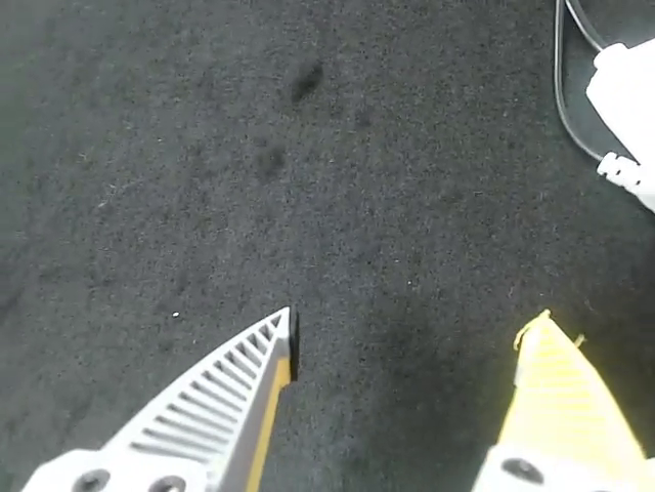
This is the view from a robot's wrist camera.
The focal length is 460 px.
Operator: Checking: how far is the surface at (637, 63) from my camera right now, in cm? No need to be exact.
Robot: The depth at the surface at (637, 63) is 17 centimeters.
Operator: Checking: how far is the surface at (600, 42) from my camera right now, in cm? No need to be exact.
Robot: The depth at the surface at (600, 42) is 19 centimeters.
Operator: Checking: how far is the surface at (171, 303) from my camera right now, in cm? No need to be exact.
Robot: The depth at the surface at (171, 303) is 18 centimeters.
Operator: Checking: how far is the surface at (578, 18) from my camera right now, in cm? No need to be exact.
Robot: The depth at the surface at (578, 18) is 20 centimeters.
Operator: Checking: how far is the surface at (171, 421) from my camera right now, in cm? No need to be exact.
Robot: The depth at the surface at (171, 421) is 9 centimeters.
